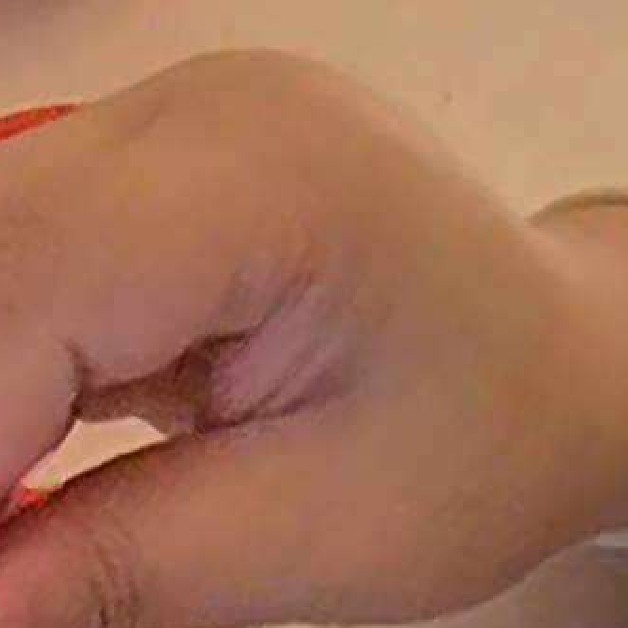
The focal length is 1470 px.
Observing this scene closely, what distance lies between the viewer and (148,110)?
18.5cm

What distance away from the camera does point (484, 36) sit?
1.733 metres

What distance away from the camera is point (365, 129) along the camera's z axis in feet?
0.611

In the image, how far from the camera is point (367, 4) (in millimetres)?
1662

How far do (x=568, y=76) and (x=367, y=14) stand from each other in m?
0.300

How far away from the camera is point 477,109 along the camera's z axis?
1.835m

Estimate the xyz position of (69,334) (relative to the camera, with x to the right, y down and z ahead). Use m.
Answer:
(-0.028, 0.002, 0.167)

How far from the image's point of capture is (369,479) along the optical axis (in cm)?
19.2

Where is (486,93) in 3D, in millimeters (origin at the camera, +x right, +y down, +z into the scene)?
(208, -267, 1790)

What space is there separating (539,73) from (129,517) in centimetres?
165.0

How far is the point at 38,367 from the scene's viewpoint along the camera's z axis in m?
0.166

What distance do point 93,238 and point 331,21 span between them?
1.540 metres

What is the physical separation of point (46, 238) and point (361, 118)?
45 millimetres

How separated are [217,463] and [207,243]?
0.030m

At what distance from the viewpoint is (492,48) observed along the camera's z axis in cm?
174.5

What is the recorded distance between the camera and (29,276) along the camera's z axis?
166mm

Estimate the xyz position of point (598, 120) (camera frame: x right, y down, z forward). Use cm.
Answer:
(35.9, -24.6, 188.8)
